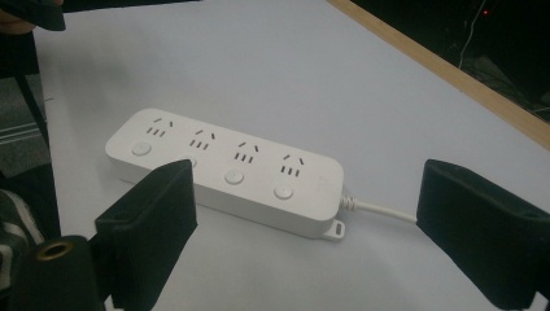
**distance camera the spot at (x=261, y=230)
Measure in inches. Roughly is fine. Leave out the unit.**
9

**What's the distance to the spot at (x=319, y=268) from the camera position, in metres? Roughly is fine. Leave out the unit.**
0.22

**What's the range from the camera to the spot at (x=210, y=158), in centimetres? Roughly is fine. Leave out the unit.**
24

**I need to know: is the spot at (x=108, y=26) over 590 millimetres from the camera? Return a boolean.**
False

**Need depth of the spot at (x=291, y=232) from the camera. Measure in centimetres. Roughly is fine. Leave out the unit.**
24

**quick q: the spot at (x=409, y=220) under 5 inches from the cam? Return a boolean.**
False

